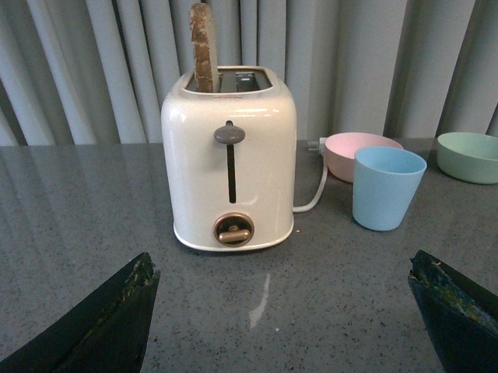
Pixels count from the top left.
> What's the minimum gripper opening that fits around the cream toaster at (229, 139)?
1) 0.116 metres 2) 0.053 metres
1
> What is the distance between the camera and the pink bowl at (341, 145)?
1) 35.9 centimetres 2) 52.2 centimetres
2
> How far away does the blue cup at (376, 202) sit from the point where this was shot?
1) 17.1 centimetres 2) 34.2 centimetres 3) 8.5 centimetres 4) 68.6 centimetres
2
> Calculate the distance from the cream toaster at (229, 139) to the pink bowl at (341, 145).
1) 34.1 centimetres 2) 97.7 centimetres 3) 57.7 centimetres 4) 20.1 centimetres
1
